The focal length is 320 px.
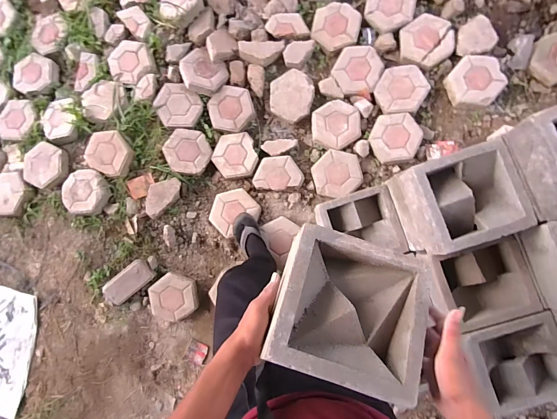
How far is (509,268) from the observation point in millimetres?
800

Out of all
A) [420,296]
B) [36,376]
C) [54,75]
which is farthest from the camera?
[54,75]

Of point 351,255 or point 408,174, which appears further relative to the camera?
point 408,174

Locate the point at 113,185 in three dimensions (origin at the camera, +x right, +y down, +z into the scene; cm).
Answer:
(-72.3, -10.0, 138.5)

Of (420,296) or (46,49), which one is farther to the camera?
(46,49)

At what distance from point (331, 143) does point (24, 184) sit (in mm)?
1393

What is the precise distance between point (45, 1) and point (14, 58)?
326 millimetres

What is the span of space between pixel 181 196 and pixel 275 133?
50.8 centimetres

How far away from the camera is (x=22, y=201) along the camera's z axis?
4.646 feet

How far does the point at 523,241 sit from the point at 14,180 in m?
1.91

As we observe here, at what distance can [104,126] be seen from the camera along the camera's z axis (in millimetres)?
1437

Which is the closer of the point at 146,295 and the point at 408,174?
the point at 408,174

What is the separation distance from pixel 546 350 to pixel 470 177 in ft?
1.50

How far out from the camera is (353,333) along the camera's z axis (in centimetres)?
45.0

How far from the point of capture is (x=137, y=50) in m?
1.51

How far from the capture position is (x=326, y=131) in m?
1.43

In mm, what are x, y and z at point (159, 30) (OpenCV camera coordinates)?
(-545, -809, 1503)

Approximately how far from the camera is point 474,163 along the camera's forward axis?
2.391 ft

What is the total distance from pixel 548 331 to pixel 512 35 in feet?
4.08

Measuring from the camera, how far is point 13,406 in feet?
4.22

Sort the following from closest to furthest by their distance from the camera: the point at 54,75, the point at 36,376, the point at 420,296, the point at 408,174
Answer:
1. the point at 420,296
2. the point at 408,174
3. the point at 36,376
4. the point at 54,75

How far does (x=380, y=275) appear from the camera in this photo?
1.621ft

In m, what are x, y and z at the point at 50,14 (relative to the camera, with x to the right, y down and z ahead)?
(-1.132, -0.959, 1.612)
